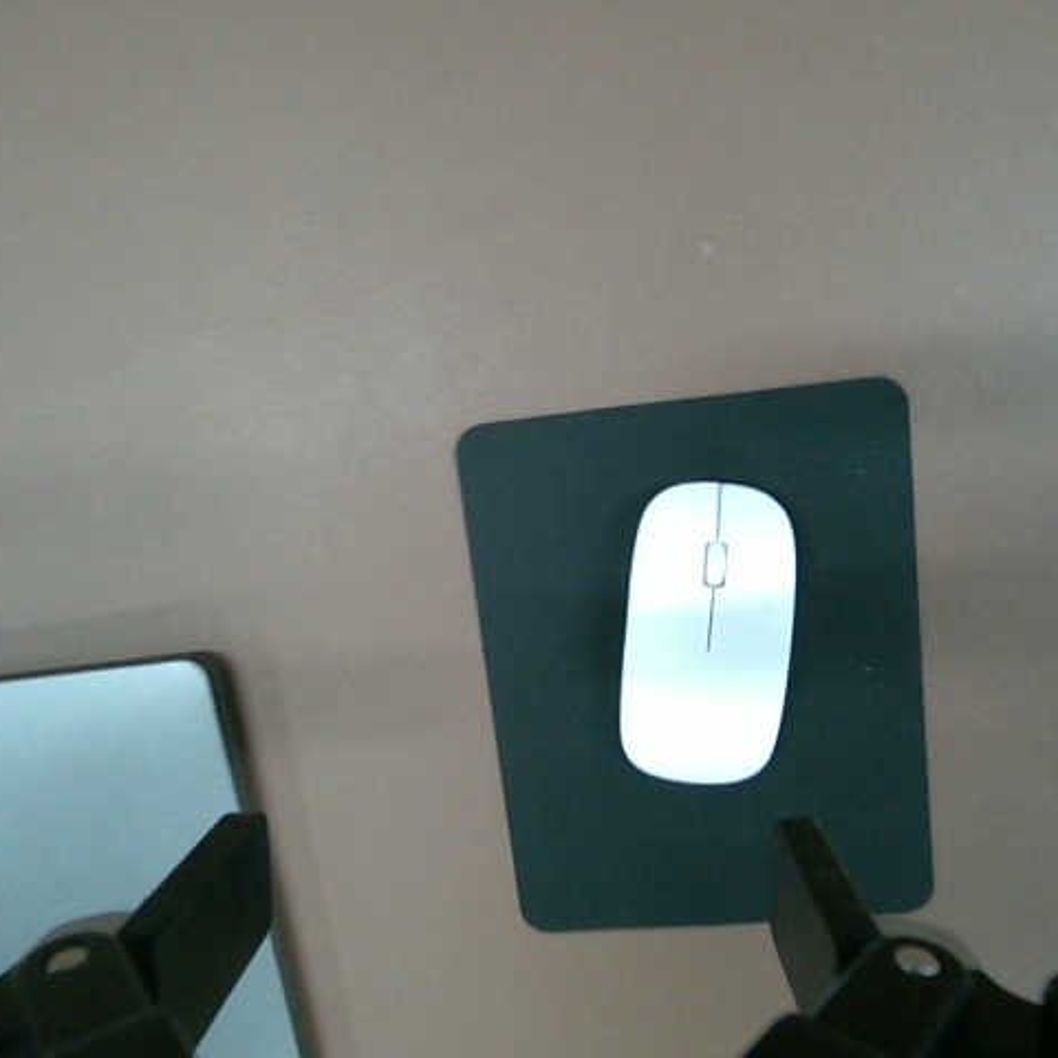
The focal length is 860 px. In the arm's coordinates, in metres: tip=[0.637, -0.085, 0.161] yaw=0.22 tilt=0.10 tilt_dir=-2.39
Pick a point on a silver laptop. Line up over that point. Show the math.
Silver laptop: at (29, 803)
Where the gripper would land: (583, 640)
Gap right in the image ≈ -0.231 m
Gap up in the image ≈ -0.067 m
Image right, in the arm's axes = (cos(yaw), sin(yaw)) = (cos(0.22), sin(0.22)) = (0.976, 0.218)
Image up, in the arm's axes = (-sin(yaw), cos(yaw)) = (-0.218, 0.976)
Move = gap right × image right + gap up × image up = -0.231 × (0.976, 0.218) + (-0.067) × (-0.218, 0.976) = (-0.211, -0.116) m
Goal = tip + move = (0.637, -0.085) + (-0.211, -0.116) = (0.426, -0.201) m
Length of the move = √((-0.211)² + (-0.116)²) = 0.241 m
Lined up already (within 0.02 m)? 0.241 ≥ 0.02, so no
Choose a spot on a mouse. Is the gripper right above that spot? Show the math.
Mouse: at (710, 607)
Where the gripper would land: (583, 640)
Gap right in the image ≈ 0.047 m
Gap up in the image ≈ 0.019 m
Image right, in the arm's axes = (cos(yaw), sin(yaw)) = (cos(0.22), sin(0.22)) = (0.976, 0.218)
Image up, in the arm's axes = (-sin(yaw), cos(yaw)) = (-0.218, 0.976)
Move = gap right × image right + gap up × image up = 0.047 × (0.976, 0.218) + 0.019 × (-0.218, 0.976) = (0.042, 0.029) m
Goal = tip + move = (0.637, -0.085) + (0.042, 0.029) = (0.679, -0.056) m
Length of the move = √(0.042² + 0.029²) = 0.051 m
Lined up (within 0.02 m)? 0.051 ≥ 0.02, so no
